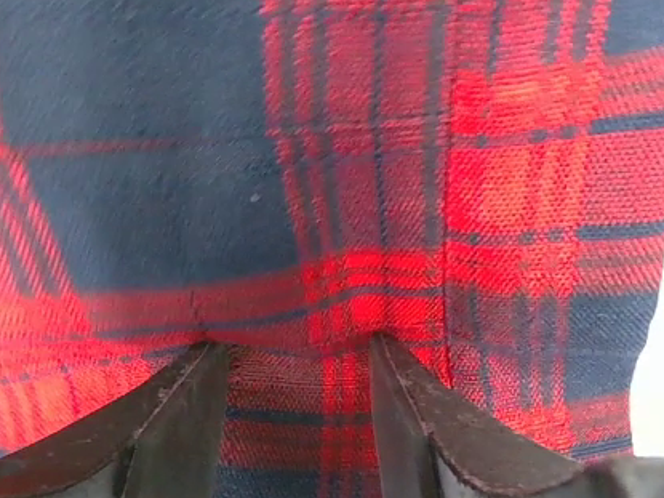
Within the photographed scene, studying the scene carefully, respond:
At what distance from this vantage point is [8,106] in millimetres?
118

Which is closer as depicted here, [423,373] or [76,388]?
[423,373]

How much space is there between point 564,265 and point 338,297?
5.0cm

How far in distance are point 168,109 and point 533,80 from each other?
69mm

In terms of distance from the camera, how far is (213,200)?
0.13 m

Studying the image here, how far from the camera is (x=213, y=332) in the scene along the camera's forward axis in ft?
0.46

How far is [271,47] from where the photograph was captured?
0.12 m

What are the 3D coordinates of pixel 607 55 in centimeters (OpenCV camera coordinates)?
(5.1, -3.6, 11.9)

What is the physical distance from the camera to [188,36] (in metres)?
0.12

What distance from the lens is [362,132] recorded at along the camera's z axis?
0.404 ft

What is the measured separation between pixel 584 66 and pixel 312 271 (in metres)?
0.07

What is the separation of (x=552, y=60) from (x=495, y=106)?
13 mm

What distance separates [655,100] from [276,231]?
0.260ft

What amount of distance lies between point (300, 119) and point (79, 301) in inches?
2.49

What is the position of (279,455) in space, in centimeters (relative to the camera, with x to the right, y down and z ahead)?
(-1.4, 5.3, 15.8)

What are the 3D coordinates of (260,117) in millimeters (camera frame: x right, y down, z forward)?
(-14, -25, 121)

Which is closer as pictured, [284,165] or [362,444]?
[284,165]

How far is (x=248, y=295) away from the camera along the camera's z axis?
0.451 ft

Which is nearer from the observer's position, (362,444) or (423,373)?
(423,373)

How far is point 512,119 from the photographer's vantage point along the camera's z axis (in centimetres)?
12.3

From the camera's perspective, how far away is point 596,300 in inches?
5.64
